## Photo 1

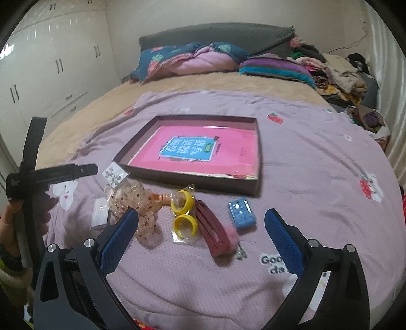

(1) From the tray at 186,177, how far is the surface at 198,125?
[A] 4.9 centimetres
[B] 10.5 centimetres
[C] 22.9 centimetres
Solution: C
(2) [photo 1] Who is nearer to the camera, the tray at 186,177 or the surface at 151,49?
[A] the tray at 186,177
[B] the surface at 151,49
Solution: A
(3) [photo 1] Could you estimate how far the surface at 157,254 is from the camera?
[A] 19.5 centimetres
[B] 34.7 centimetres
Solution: A
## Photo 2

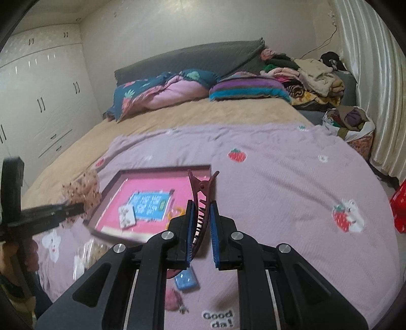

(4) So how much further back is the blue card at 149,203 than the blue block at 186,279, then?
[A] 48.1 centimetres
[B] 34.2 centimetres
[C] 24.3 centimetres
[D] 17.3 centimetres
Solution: D
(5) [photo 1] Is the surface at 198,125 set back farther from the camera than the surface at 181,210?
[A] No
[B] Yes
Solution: B
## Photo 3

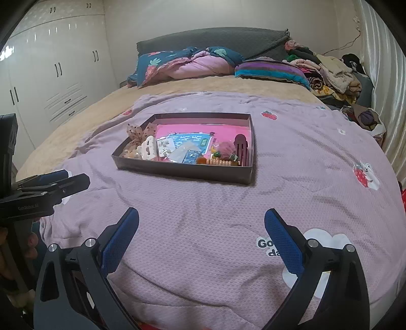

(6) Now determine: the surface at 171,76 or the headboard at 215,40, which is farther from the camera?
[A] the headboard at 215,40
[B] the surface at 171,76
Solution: A
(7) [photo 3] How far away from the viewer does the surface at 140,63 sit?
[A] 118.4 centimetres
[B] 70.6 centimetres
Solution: A
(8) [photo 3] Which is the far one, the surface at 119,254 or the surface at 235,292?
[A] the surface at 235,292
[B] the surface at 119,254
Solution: A
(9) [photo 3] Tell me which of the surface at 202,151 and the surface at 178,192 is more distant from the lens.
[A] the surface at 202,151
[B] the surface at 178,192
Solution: A
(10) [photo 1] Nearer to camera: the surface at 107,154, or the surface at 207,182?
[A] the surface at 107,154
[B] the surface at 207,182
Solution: B
